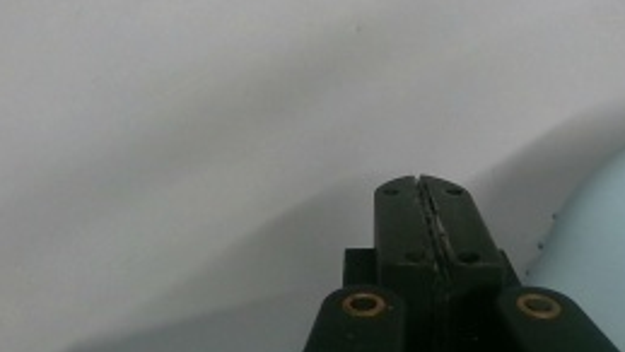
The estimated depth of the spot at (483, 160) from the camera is 13.4 cm.
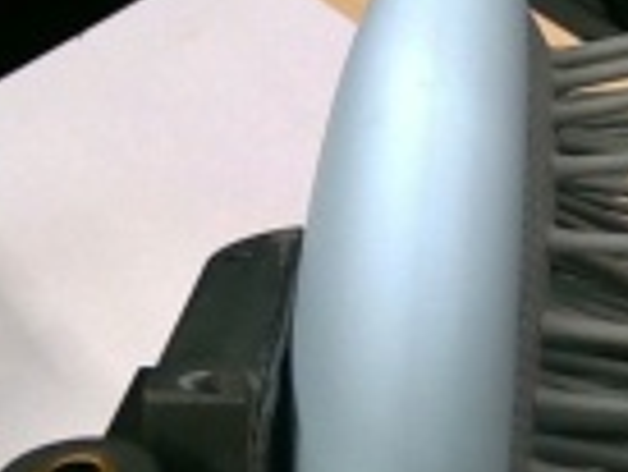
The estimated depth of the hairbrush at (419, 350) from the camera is 6.7 cm.
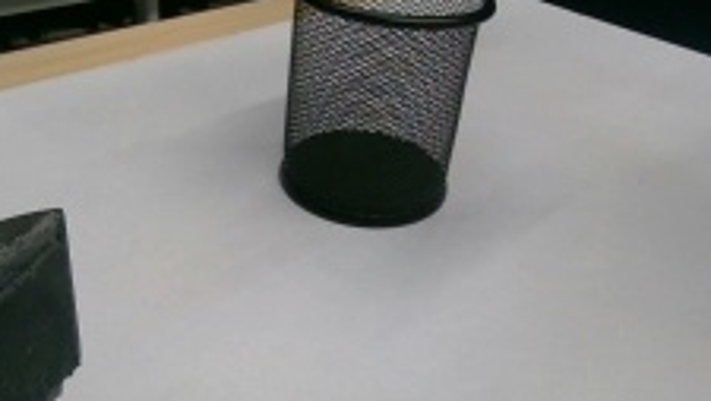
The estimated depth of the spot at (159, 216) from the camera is 30.1 cm.
